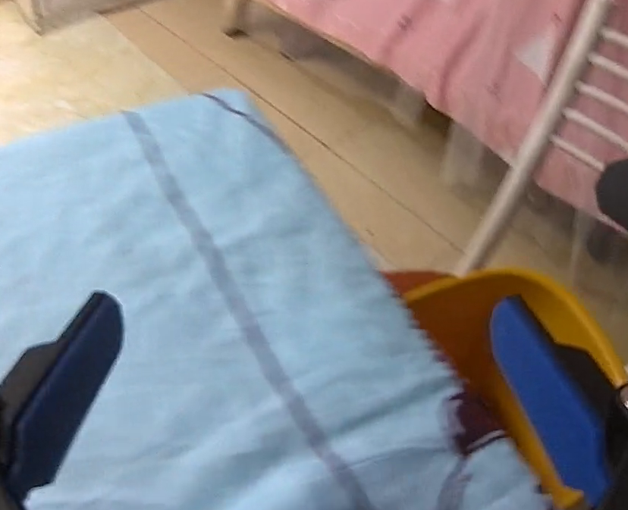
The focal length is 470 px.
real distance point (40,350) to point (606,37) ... 0.541 meters
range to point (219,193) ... 0.255 meters
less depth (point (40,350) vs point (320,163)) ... Point (40,350)
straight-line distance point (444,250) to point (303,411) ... 1.133 meters
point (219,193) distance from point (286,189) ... 0.038 meters
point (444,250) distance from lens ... 1.260 meters
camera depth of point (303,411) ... 0.189 meters
